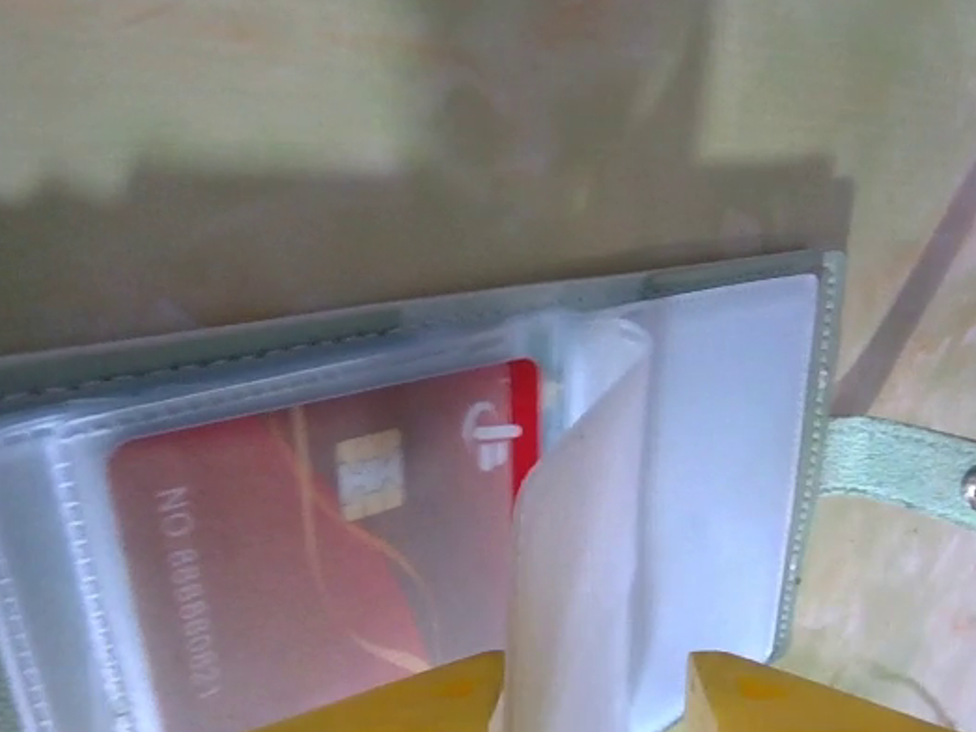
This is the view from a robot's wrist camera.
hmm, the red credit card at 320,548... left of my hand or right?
left

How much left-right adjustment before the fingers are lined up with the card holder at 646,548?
right 0.8 centimeters

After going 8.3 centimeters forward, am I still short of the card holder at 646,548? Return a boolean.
false

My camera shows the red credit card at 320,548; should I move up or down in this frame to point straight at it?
up

